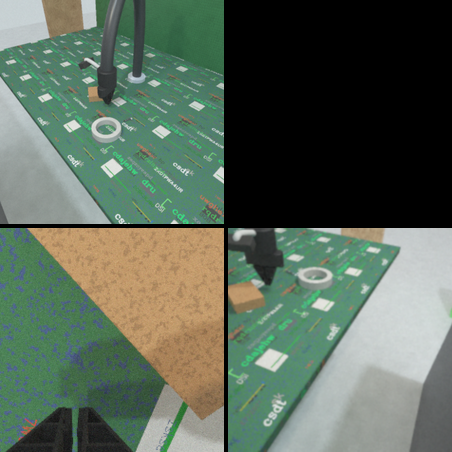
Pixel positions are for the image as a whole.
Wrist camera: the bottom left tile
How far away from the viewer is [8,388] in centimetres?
17.8

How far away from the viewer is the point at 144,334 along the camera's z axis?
138mm

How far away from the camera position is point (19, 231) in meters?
0.152

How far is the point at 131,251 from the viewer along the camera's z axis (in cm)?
12.7
